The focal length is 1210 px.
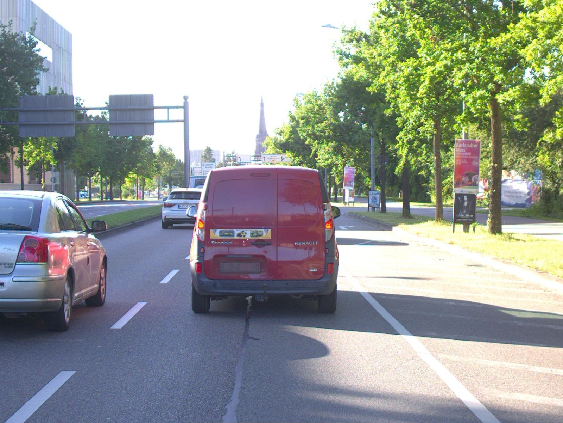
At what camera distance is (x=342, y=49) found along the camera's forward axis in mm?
50339

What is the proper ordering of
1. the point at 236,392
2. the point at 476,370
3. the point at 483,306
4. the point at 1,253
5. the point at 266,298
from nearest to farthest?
the point at 236,392
the point at 476,370
the point at 1,253
the point at 266,298
the point at 483,306

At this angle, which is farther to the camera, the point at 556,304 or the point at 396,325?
the point at 556,304

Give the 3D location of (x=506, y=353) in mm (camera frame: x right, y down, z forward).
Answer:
(2118, 1327, 11370)

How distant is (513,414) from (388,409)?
853 millimetres

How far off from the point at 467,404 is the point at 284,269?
5073mm

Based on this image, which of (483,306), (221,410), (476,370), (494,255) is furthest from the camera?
(494,255)

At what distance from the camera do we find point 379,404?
861 centimetres

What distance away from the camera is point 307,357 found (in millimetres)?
10825

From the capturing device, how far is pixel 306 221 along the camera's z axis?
1350 cm

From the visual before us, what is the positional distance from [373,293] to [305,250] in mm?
4024

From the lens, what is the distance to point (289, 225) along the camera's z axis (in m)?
13.5

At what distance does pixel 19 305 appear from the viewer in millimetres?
10976

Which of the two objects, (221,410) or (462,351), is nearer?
(221,410)

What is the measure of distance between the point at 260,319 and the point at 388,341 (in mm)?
2291

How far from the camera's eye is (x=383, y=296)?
16845 mm

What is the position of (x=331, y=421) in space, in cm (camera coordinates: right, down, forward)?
(33, 137, 791)

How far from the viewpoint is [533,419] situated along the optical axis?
805 cm

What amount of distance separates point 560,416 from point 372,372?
2.28m

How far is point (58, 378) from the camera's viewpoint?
375 inches

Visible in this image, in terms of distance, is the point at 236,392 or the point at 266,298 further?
the point at 266,298

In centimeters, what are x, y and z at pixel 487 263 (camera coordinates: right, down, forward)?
(412, 103, 2408)

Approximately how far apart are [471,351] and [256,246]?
3.14m
